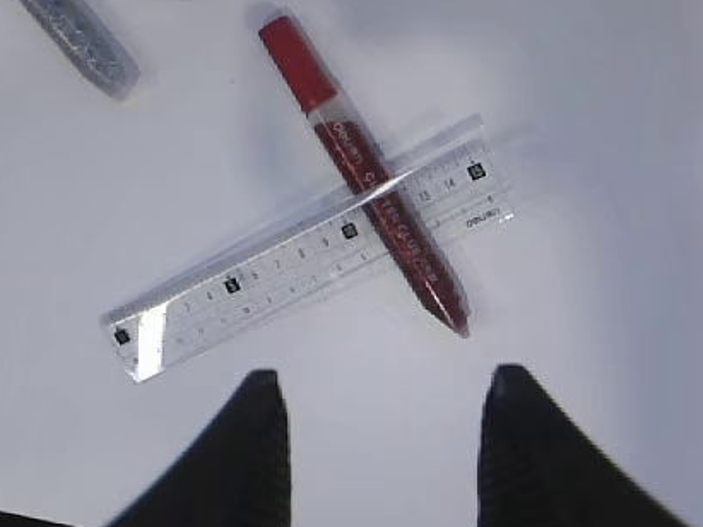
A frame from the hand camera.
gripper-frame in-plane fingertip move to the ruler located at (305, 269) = 2.5 cm left, 7.1 cm down
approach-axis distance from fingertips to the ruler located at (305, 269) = 17.1 cm
